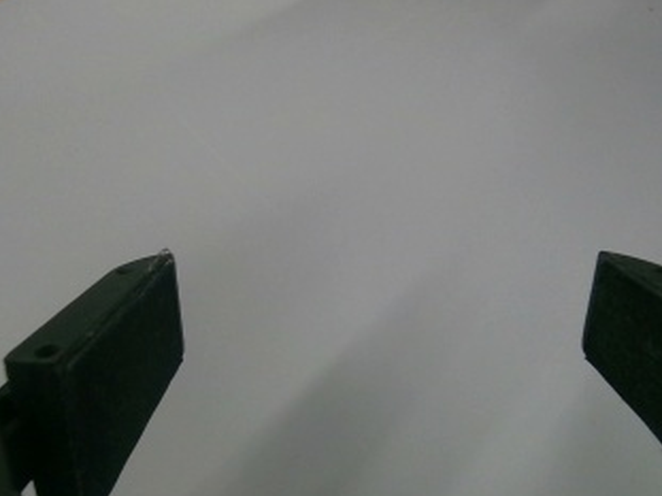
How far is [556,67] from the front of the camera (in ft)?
0.831

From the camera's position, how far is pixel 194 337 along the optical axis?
16.2 centimetres

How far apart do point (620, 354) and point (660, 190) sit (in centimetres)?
14.4

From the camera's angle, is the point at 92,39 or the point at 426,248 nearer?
the point at 426,248

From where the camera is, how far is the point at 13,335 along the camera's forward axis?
164 mm

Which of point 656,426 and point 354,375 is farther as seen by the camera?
point 354,375

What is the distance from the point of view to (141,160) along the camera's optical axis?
0.716 ft

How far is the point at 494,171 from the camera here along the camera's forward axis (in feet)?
0.673

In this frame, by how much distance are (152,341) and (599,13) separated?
0.330 meters

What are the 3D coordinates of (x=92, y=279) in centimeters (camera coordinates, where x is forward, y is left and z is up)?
(17.8, 9.2, -1.2)

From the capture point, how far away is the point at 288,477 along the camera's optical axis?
13.3 centimetres

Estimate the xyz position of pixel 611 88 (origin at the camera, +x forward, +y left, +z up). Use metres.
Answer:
(0.239, -0.147, 0.083)

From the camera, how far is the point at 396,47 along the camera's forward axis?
0.271 m

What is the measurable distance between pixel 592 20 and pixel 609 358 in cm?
27.4

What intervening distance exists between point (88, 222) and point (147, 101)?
0.085 meters

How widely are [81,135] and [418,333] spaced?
19.1 cm

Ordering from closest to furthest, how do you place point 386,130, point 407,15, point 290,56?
point 386,130, point 290,56, point 407,15

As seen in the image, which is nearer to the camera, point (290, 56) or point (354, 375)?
point (354, 375)

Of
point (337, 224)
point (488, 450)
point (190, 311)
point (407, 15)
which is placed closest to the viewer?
point (488, 450)

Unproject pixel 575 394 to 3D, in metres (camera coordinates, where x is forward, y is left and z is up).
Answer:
(0.144, -0.077, -0.046)

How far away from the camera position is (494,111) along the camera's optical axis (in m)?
0.231

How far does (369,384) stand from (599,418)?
7.1cm

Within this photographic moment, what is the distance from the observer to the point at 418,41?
274 millimetres
